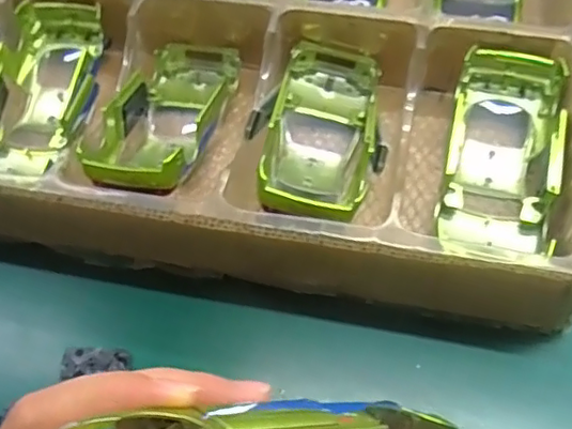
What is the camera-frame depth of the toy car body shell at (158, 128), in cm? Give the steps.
Edges: (220, 48), (112, 188)
True size across the view ≈ 9.8 cm
Size in the image = √((220 − 112)² + (188 − 48)²) = 177 px
Focal length ≈ 630 px
Depth = focal length × true size ÷ size in the image = 630 × 9.8 ÷ 177 = 34.9 cm
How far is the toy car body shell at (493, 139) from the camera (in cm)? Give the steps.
Edges: (517, 51), (491, 255)
True size across the view ≈ 10.6 cm
Size in the image = √((517 − 491)² + (255 − 51)²) = 206 px
Depth = focal length × true size ÷ size in the image = 630 × 10.6 ÷ 206 = 32.4 cm
